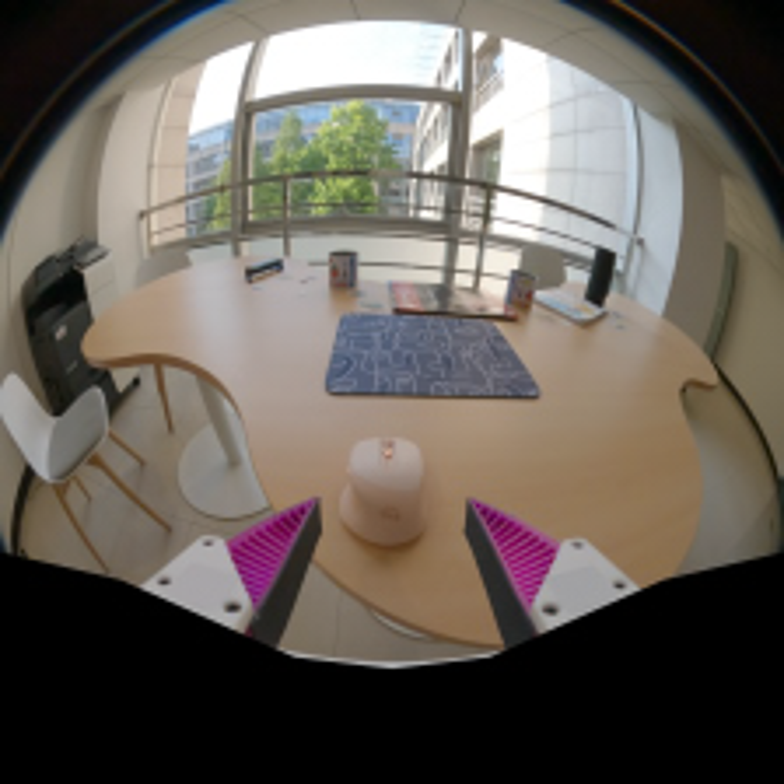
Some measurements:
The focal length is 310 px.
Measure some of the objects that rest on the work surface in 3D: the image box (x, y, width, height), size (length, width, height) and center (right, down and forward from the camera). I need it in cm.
1. pink computer mouse: [340, 438, 84, 108], [8.7, 6.5, 4.0], [-0.9, 8.3, 24.7] cm

